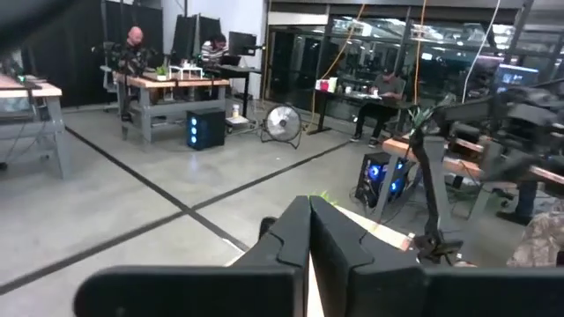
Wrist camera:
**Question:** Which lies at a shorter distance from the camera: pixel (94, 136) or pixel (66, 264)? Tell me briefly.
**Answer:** Should be pixel (66, 264).

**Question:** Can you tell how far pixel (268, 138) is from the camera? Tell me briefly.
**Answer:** 516 centimeters.

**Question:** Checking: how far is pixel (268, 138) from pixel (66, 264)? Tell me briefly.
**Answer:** Close to 363 centimeters.

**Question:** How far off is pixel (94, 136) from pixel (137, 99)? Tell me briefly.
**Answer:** They're about 100 centimeters apart.

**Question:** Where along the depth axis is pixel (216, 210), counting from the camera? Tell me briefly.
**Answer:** 280 centimeters from the camera.

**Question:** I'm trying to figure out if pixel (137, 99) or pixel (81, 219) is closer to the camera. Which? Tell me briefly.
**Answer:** pixel (81, 219)

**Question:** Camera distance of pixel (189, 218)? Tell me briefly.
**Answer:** Maybe 260 centimeters.

